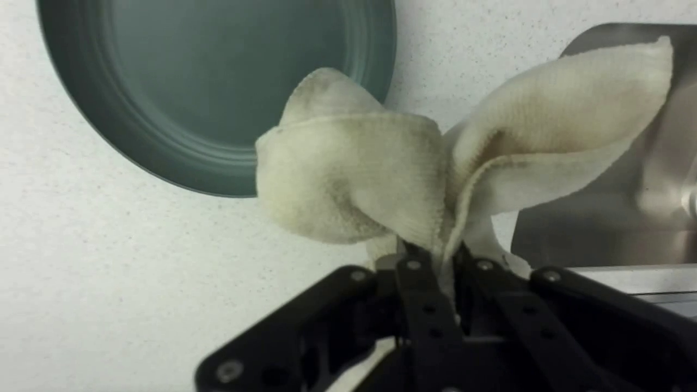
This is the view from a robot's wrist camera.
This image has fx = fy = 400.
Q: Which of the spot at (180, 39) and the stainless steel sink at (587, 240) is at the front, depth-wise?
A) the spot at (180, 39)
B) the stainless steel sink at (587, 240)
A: A)
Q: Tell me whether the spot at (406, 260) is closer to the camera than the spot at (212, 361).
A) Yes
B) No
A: B)
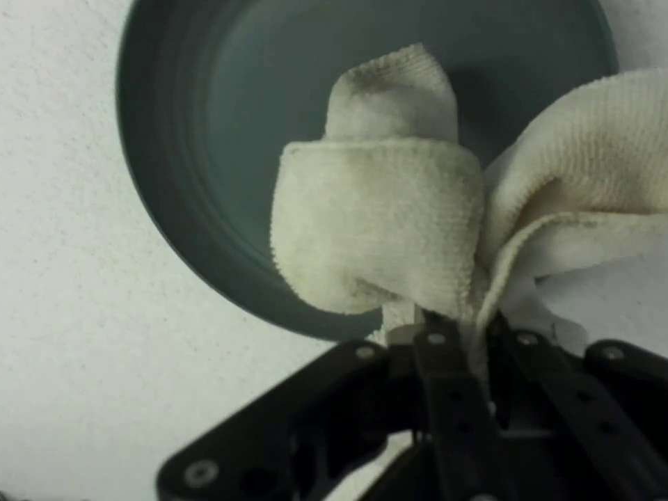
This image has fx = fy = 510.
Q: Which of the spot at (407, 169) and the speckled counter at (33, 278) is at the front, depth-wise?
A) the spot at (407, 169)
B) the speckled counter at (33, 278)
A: A)
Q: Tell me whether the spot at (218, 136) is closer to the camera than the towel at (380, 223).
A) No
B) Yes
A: A)
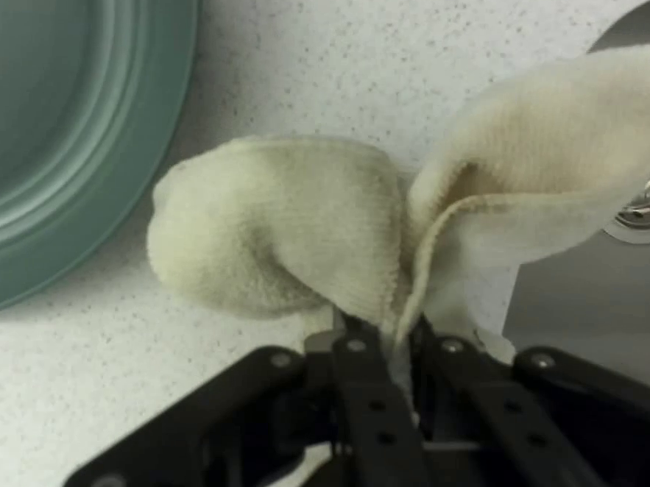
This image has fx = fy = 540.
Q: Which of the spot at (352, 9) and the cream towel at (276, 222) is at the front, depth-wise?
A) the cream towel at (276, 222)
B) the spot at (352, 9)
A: A)
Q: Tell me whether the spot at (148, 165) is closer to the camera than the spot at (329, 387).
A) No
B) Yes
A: A)
